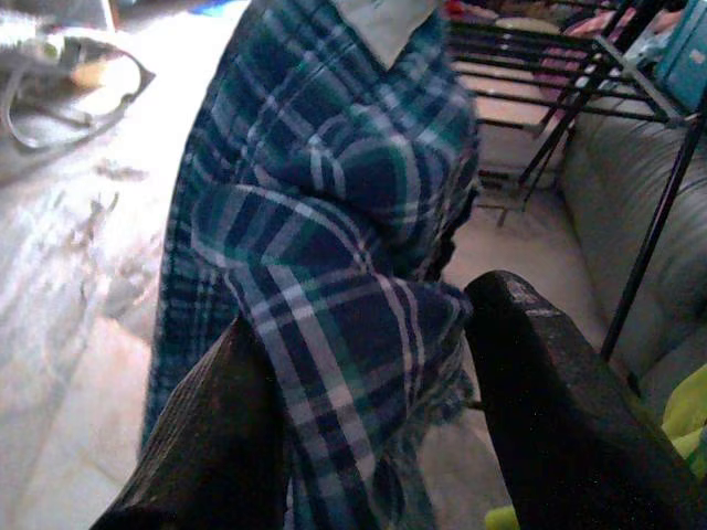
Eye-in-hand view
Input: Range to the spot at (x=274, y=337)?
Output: About 6.6 centimetres
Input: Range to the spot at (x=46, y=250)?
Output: About 100.3 centimetres
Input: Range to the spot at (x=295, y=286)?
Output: About 7.0 centimetres
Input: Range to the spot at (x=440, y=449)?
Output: About 75.4 centimetres
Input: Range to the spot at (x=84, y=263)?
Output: About 98.5 centimetres
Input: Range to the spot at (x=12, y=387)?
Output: About 77.7 centimetres
